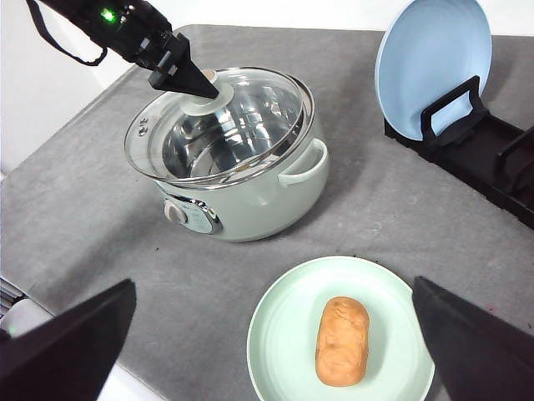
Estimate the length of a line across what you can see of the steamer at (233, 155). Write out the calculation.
True size ~ 22.8 cm
Opposite edges: (162, 196), (315, 110)
Apparent size = sqrt((315 - 162)**2 + (196 - 110)**2) = 176 px
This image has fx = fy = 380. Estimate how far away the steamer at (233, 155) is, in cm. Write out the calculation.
Depth = focal length * true size / apparent size = 380 * 22.8 / 176 = 49.2 cm
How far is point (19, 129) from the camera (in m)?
1.398
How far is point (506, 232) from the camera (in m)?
0.462
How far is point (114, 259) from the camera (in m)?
0.595
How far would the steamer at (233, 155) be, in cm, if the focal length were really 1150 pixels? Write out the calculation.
Depth = focal length * true size / apparent size = 1150 * 22.8 / 176 = 149.0 cm
